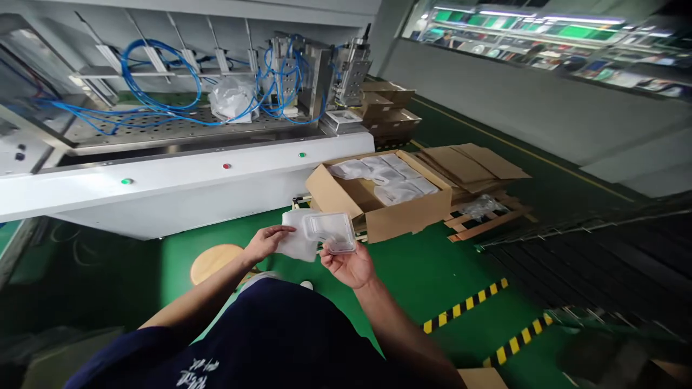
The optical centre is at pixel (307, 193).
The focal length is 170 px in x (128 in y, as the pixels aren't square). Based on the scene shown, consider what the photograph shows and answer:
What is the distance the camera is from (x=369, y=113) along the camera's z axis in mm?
2000

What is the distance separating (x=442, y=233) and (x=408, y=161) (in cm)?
159.5

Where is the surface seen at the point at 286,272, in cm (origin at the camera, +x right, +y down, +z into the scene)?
(-16.3, 82.9, 134.9)

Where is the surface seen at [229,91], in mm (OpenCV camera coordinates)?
(-347, -603, 757)

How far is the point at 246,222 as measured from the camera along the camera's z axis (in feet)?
5.332

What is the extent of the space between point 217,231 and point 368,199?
142.8 centimetres

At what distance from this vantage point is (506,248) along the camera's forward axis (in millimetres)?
1443

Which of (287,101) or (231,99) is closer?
(231,99)

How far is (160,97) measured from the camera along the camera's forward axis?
0.923 m

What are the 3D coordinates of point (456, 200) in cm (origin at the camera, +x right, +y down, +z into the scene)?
(138.0, 8.9, 156.4)

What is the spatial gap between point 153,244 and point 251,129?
161.8 cm

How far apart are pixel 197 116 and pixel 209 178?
1.546 ft

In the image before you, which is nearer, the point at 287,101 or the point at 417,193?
the point at 417,193

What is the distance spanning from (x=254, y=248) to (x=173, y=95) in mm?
1244

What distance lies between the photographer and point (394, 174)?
81.5cm

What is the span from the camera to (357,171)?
790mm

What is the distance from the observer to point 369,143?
956 mm

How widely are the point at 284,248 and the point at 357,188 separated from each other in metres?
0.453

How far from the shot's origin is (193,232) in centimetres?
151.1

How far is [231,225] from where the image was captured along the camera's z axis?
1.577 metres
